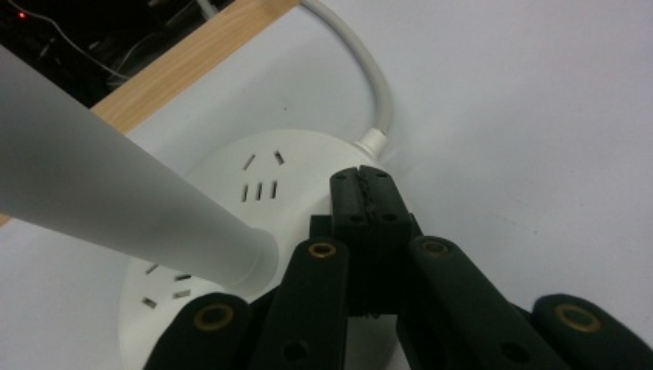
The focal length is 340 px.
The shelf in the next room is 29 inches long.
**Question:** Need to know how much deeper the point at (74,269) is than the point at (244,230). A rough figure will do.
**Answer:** approx. 3 in

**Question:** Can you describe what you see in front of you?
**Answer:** My dark gripper is over a pale surface, in front of a round white base with power outlet slots. A thick white post rises from the base and a pale cable runs out of its far side. Beyond the wooden edge of the surface is a dark area with a thin wire and a small red light.

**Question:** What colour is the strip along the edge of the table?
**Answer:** Light brown

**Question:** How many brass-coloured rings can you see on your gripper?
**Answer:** Four

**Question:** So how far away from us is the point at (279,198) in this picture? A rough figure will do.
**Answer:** approx. 5 in

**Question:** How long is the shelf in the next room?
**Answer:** 29 inches

